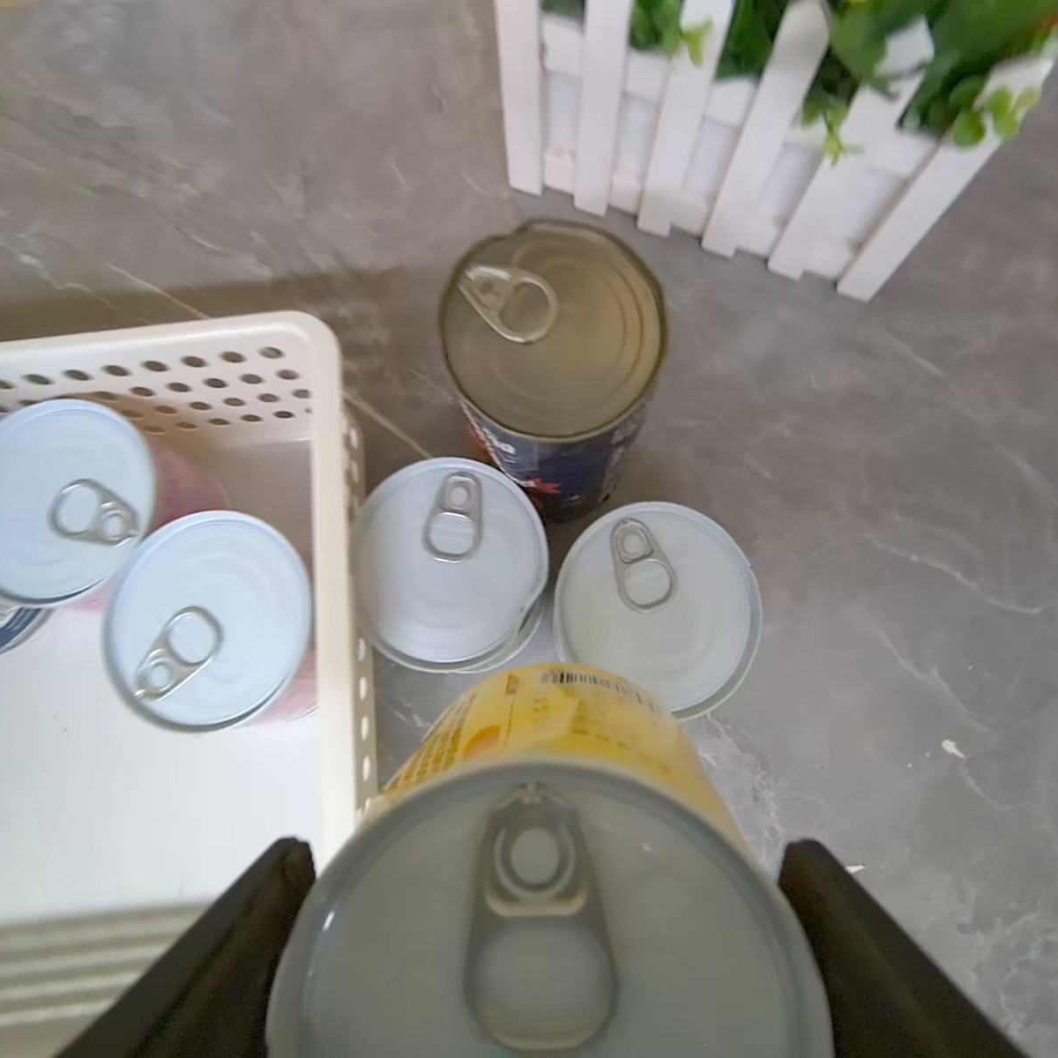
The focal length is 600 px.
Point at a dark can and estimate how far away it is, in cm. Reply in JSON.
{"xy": [550, 299], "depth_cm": 18.8}
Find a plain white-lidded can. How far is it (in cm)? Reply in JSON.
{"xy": [63, 490], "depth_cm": 22.3}
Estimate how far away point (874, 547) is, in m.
0.284
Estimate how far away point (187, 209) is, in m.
0.321
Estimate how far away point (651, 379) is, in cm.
18.5
